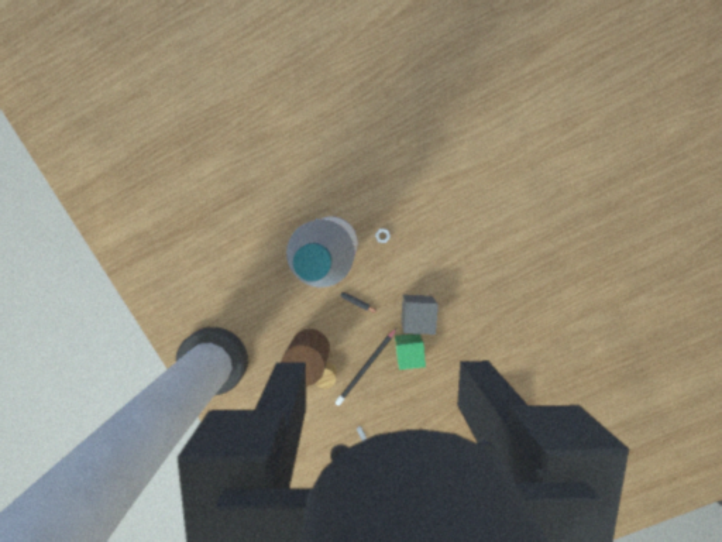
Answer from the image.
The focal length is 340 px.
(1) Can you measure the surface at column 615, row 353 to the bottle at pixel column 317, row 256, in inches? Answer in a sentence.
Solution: It comes to 16.9 inches.
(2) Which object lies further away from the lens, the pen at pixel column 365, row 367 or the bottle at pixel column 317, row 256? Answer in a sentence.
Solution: The pen lies farther out.
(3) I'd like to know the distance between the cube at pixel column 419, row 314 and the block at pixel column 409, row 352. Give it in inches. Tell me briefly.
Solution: Close to 2.0 inches.
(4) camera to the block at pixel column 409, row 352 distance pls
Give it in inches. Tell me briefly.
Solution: 16.6 inches from the camera.
